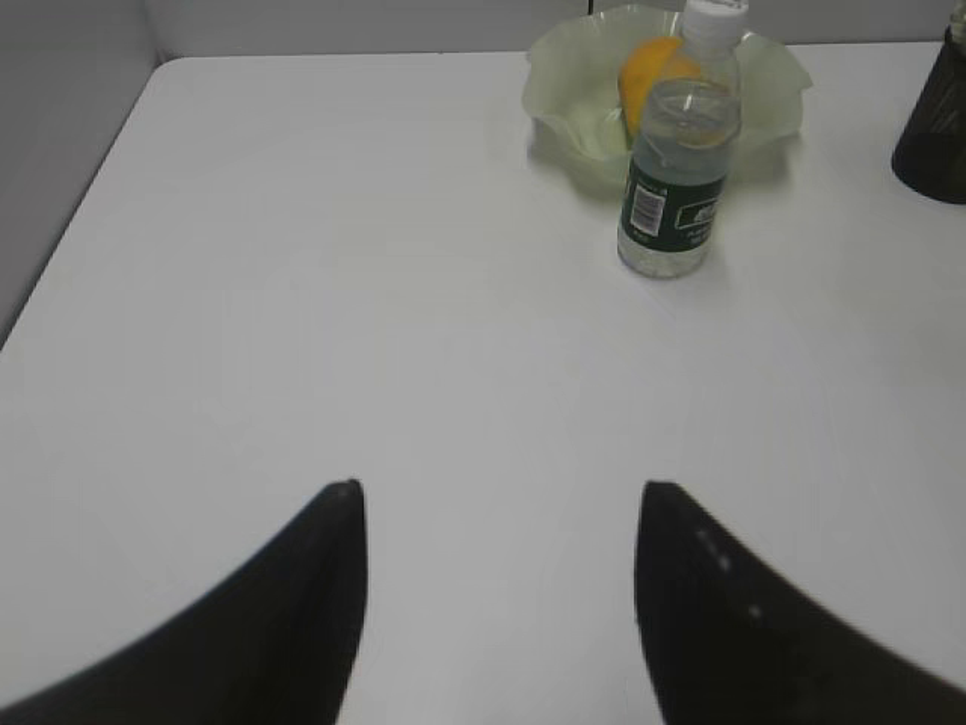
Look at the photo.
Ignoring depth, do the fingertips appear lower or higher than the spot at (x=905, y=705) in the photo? higher
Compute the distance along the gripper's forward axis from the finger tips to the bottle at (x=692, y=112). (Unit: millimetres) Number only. 323
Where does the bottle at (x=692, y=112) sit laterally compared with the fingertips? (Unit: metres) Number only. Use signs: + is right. +0.11
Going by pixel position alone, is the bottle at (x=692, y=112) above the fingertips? yes
